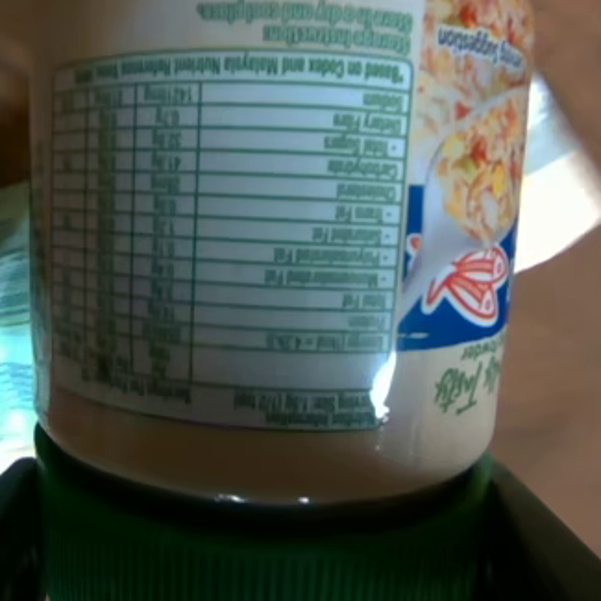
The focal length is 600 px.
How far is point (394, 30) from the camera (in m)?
0.064
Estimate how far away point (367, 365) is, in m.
0.068
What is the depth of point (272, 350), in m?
0.067
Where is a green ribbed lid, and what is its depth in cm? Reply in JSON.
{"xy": [158, 553], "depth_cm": 7.1}
